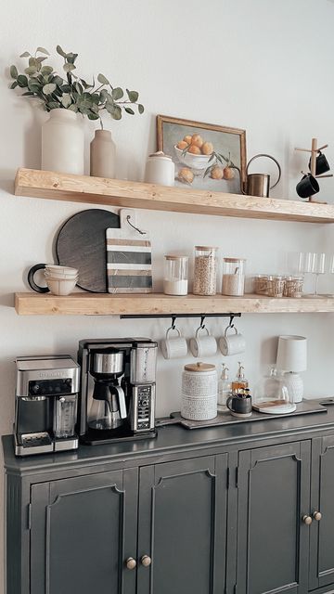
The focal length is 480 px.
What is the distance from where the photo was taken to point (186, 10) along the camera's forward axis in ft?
7.29

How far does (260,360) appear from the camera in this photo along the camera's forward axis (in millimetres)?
2475

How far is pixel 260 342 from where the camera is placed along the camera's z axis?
2469mm

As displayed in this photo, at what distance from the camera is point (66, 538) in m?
1.65

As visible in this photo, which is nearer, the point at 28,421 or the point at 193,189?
the point at 28,421

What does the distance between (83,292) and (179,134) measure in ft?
2.77

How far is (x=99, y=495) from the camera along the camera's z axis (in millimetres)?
1705

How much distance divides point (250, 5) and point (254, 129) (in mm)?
602

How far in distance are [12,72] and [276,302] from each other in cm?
143

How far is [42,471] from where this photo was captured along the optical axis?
1611 millimetres

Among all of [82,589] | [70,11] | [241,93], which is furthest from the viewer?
[241,93]

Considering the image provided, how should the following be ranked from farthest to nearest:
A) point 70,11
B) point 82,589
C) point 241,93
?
1. point 241,93
2. point 70,11
3. point 82,589

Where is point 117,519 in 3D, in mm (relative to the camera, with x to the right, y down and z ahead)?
(-178, 799, 1736)

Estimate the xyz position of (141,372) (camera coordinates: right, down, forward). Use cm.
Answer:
(-10, 30, 194)

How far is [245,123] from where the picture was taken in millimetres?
2377

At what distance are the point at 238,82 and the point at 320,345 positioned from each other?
1435 mm

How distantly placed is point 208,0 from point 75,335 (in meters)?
1.68

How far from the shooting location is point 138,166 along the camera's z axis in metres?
2.14

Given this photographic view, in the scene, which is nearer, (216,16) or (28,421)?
(28,421)

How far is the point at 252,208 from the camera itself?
2146mm

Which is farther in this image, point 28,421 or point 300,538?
point 300,538

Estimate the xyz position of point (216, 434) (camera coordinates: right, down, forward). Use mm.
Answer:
(203, 562, 1971)

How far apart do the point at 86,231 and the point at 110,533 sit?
117cm
